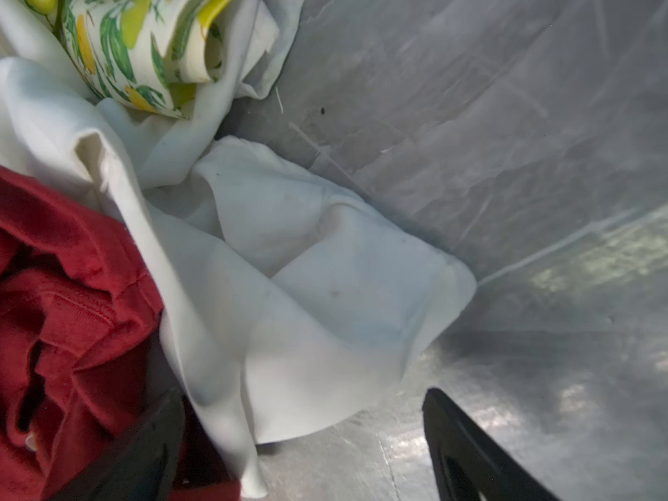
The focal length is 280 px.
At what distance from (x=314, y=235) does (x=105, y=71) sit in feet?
0.414

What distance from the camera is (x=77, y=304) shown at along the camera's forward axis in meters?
0.120

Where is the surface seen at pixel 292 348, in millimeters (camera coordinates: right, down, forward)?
(-15, 31, 96)

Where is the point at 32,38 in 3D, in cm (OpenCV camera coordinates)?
(-15.6, -10.3, 12.5)

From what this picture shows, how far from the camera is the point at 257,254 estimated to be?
112 mm

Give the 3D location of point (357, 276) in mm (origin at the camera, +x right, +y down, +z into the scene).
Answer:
(8, 8, 103)

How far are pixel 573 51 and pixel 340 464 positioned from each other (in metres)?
0.179

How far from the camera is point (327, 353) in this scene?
0.096 meters

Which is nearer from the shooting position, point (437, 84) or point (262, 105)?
point (437, 84)

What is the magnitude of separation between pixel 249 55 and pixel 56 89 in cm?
7.5

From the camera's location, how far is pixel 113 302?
10.3 cm

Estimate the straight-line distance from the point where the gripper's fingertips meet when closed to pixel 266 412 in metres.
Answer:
0.018

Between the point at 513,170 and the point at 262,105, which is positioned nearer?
the point at 513,170

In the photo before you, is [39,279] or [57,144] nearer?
[57,144]

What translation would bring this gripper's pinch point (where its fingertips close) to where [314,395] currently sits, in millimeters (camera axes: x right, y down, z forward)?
(5, 0, 5)

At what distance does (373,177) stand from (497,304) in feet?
0.204

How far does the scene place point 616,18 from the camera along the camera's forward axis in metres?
0.083

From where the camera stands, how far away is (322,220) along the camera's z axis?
10.8 cm

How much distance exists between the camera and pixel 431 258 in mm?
99

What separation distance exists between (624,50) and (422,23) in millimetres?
55

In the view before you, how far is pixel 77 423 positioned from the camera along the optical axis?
9.8cm

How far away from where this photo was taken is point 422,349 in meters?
0.102

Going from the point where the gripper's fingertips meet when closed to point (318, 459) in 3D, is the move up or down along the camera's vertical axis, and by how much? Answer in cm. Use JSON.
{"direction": "down", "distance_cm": 5.6}

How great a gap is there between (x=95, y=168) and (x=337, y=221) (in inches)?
3.50

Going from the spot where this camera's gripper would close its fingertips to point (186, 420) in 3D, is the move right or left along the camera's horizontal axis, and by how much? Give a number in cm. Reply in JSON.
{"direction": "left", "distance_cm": 4.4}
